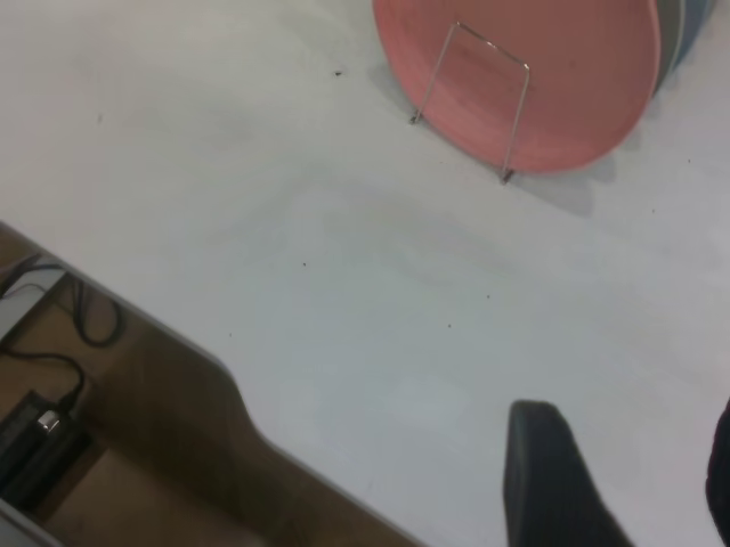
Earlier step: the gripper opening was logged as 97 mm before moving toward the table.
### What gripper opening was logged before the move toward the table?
The logged gripper opening was 97 mm.

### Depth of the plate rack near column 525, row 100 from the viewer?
0.486 m

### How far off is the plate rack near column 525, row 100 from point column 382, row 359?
0.207 m

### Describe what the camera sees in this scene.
A white tabletop with a few dark specks fills most of the view, and a pink plate stands in a wire rack near the top with other plates behind it. Dark gripper fingers reach in from the lower right. Past the table's edge at the lower left, a black device and a cable can be seen on a brown surface.

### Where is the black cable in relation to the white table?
The black cable is on the brown surface beyond the edge of the white table.

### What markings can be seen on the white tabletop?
Small dark specks and faint smudges

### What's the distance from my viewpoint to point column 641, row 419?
0.437 m

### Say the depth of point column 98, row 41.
0.546 m

